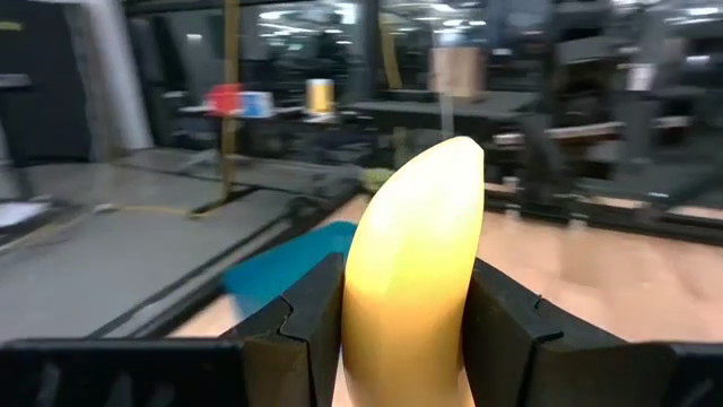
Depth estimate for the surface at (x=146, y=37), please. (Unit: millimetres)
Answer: 3597
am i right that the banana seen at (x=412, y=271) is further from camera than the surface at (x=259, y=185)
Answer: No
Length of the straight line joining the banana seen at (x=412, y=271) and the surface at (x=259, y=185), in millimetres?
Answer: 3589
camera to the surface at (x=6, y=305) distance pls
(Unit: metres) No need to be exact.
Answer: 1.83
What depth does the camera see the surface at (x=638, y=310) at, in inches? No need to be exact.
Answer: 16
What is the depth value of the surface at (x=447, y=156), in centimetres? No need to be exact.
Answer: 9
